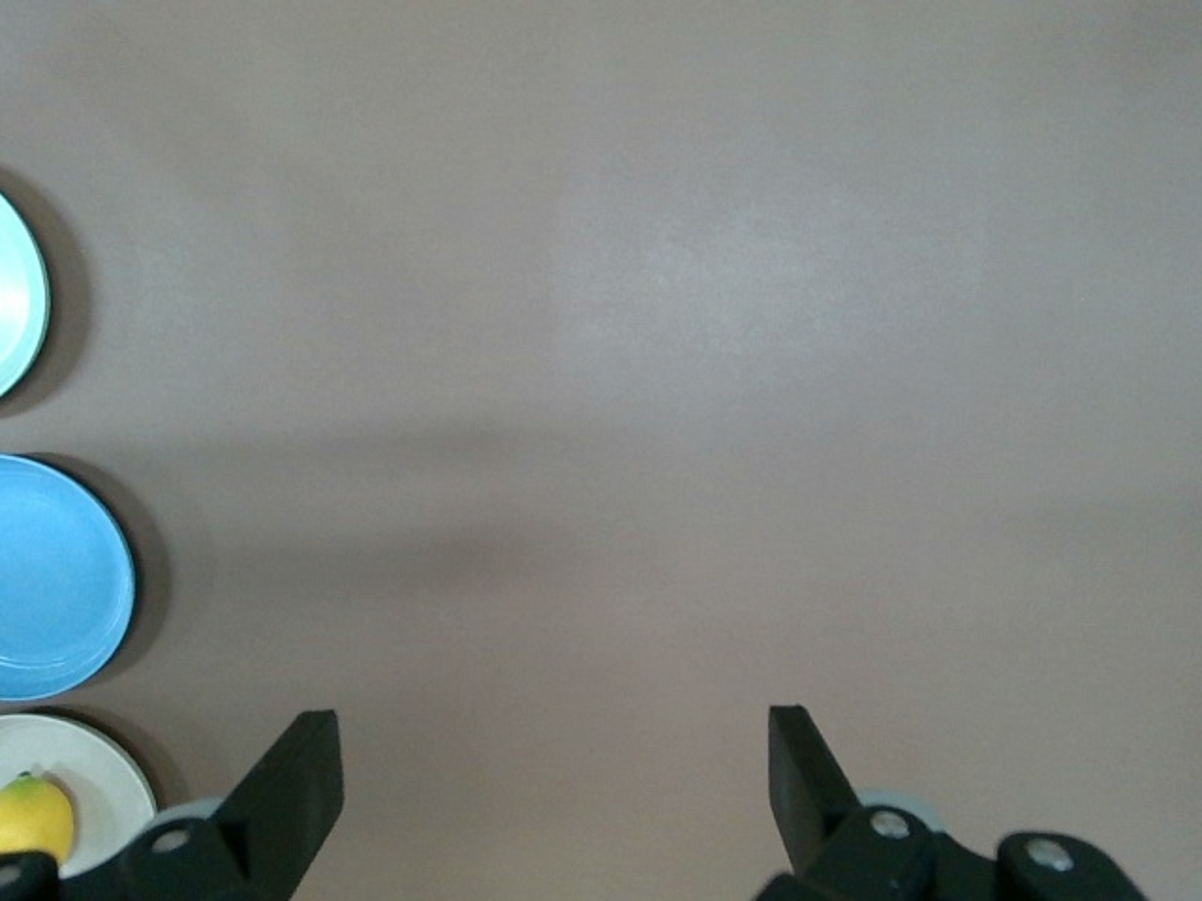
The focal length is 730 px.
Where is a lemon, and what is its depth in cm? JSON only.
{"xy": [34, 808], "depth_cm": 56.7}
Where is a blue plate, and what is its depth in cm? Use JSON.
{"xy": [64, 552], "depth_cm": 56.8}
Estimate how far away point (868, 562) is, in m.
0.585
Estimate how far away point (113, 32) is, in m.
0.527
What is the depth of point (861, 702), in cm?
60.2
